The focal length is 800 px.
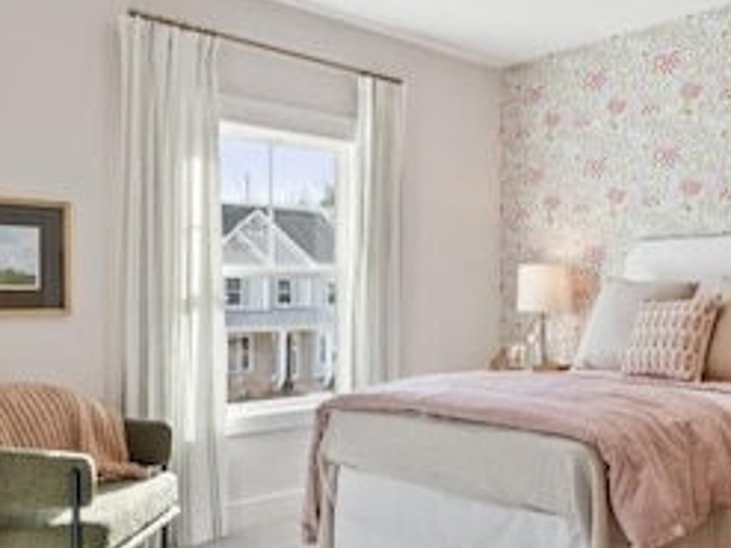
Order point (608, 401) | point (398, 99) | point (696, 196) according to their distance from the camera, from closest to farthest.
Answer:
point (608, 401)
point (696, 196)
point (398, 99)

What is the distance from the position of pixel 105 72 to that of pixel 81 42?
5.7 inches

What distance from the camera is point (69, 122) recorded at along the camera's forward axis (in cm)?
386

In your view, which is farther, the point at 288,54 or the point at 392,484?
the point at 288,54

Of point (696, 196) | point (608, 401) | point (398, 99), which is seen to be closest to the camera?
point (608, 401)

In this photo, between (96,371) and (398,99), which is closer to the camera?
(96,371)

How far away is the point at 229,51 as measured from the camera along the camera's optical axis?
13.9 feet

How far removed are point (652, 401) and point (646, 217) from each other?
6.34 ft

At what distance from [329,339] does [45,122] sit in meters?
1.73

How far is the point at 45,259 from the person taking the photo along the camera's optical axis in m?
3.79

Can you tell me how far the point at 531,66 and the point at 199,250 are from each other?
2.32 metres

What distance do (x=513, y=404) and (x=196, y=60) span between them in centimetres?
241

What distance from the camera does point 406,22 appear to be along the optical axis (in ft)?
14.8

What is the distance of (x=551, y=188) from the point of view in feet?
15.7

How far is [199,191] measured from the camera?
407 centimetres

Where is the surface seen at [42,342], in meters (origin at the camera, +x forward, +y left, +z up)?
(3.78, 1.24, -0.28)

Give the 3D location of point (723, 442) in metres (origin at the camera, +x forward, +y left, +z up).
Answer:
(2.31, -1.11, -0.53)

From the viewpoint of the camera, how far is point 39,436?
3.42m

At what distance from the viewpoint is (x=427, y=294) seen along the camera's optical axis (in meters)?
4.87

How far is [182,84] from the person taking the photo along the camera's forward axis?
403cm

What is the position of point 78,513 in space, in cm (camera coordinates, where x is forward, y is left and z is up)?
(288, 84, -75)

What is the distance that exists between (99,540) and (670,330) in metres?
2.20
